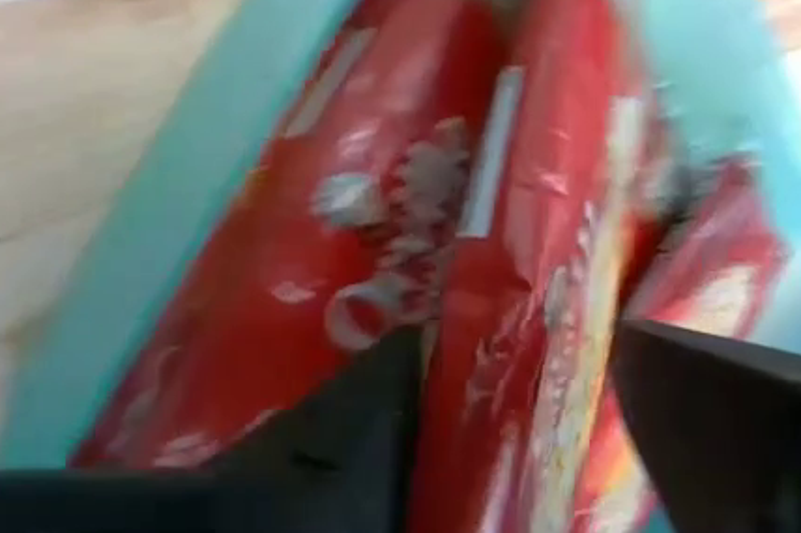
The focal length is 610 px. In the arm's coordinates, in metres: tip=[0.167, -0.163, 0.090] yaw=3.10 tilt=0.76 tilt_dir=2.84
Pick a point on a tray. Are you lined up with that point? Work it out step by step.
Tray: pixel (193, 219)
Where the gripper would land if lowered straight down: (417, 285)
Gap right in the image ≈ -0.029 m
Gap up in the image ≈ 0.010 m
Image right, in the arm's axes = (cos(yaw), sin(yaw)) = (cos(3.10), sin(3.10)) = (-0.999, 0.042)
Image up, in the arm's axes = (-sin(yaw), cos(yaw)) = (-0.042, -0.999)
Move = gap right * image right + gap up * image up = -0.029 * (-0.999, 0.042) + 0.010 * (-0.042, -0.999) = (0.029, -0.011) m
New position = tip + move = (0.167, -0.163) + (0.029, -0.011) = (0.196, -0.174) m
Length of the move = sqrt(0.029^2 + (-0.011)^2) = 0.031 m
Lined up (within 0.02 m)? 0.031 >= 0.02, so no
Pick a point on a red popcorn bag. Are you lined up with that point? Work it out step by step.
Red popcorn bag: pixel (511, 277)
Where the gripper would land if lowered straight down: (417, 285)
Gap right in the image ≈ -0.011 m, ignoring height (the point only appears right of the landing spot because of the viewpoint)
Gap up in the image ≈ 0.024 m
Image right, in the arm's axes = (cos(yaw), sin(yaw)) = (cos(3.10), sin(3.10)) = (-0.999, 0.042)
Image up, in the arm's axes = (-sin(yaw), cos(yaw)) = (-0.042, -0.999)
Move = gap right * image right + gap up * image up = -0.011 * (-0.999, 0.042) + 0.024 * (-0.042, -0.999) = (0.010, -0.024) m
New position = tip + move = (0.167, -0.163) + (0.010, -0.024) = (0.177, -0.187) m
Length of the move = sqrt(0.010^2 + (-0.024)^2) = 0.026 m
Lined up (within 0.02 m)? 0.026 >= 0.02, so no
